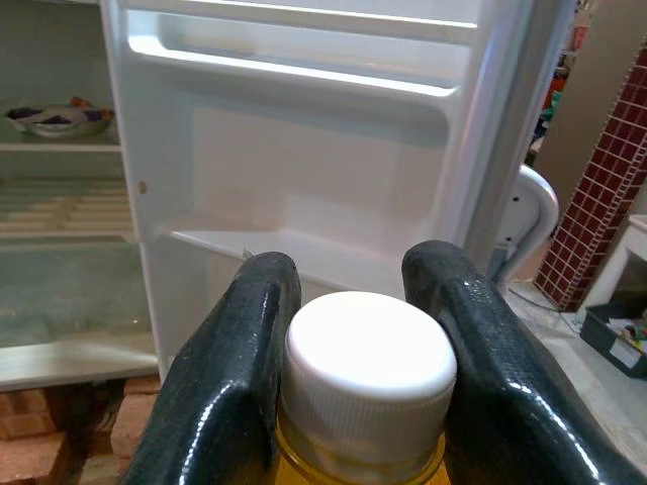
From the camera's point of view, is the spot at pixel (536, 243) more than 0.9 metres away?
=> No
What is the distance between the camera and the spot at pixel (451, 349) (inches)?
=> Its depth is about 2.6 inches.
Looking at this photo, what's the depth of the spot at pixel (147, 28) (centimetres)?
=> 40.2 centimetres from the camera.
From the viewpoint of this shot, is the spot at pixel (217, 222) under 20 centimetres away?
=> No
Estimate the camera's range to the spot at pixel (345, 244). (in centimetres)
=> Depth: 47.9 centimetres.
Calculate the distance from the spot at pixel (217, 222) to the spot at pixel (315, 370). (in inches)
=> Roughly 18.8 inches in a straight line.
